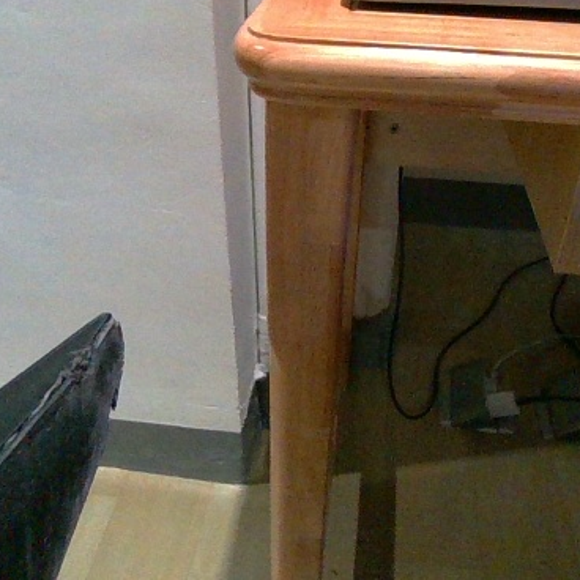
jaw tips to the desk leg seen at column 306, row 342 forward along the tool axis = 188 millimetres
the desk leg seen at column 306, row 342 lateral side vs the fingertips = left
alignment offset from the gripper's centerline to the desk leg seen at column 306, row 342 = 13 millimetres to the left; 168 millimetres down
